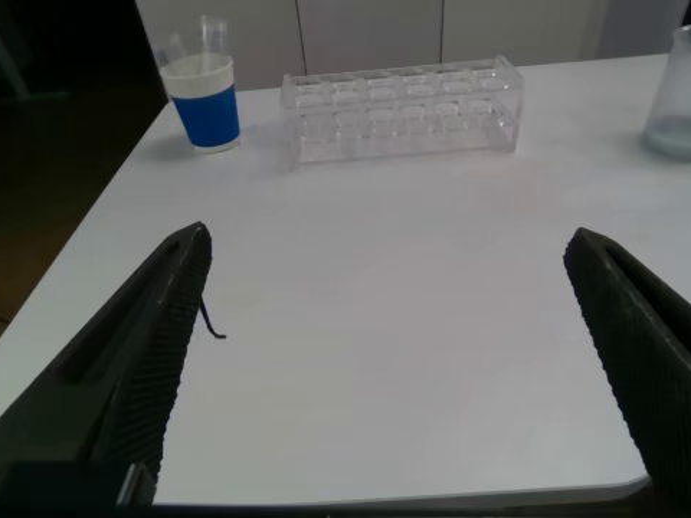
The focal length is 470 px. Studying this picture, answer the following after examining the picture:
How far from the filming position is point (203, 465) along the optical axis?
256 millimetres

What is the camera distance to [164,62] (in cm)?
51.2

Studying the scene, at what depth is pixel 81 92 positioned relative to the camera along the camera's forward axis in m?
2.860

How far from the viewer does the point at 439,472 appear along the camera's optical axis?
242 mm

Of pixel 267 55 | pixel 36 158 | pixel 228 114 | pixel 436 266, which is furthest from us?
pixel 36 158

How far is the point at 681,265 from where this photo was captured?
1.119 ft

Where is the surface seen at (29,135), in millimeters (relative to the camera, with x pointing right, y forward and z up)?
(-1686, 2454, 657)

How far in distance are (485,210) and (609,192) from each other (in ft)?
0.378

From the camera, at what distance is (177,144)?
55.8 centimetres

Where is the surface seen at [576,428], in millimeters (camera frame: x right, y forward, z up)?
(127, 255, -93)

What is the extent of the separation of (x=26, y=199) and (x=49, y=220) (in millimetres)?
258

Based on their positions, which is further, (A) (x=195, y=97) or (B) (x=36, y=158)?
(B) (x=36, y=158)

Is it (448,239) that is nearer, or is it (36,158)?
(448,239)

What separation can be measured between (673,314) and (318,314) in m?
0.260

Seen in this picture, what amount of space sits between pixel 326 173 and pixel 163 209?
16.5 cm

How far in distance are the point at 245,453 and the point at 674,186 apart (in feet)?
1.387

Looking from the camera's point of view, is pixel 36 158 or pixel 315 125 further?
pixel 36 158

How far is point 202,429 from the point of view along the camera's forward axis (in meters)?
0.272

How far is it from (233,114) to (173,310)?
47.2cm

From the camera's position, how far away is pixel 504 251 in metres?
0.367

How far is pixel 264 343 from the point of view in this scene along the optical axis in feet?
1.040

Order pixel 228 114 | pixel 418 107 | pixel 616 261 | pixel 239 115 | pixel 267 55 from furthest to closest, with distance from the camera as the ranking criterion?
pixel 267 55 → pixel 239 115 → pixel 228 114 → pixel 418 107 → pixel 616 261

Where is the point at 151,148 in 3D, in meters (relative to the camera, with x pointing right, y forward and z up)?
(-0.233, 0.557, 0.133)
